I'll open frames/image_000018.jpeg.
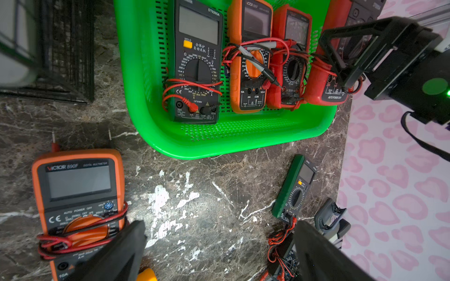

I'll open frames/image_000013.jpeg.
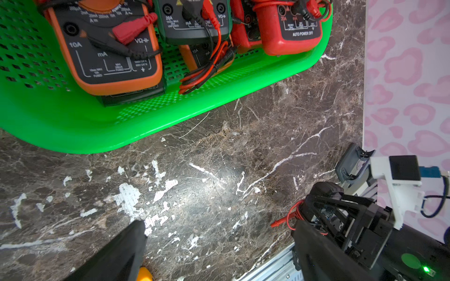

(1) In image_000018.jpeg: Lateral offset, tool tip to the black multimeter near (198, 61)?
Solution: Around 0.032 metres left.
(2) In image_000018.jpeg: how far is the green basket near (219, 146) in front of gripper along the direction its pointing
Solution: 0.112 metres ahead.
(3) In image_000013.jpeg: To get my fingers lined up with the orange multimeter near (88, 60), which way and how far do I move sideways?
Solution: Should be 0.110 metres left.
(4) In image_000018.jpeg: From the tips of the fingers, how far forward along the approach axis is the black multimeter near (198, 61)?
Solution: I'd say 0.191 metres.
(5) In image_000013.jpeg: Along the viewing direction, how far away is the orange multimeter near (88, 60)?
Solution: Depth: 0.133 metres.
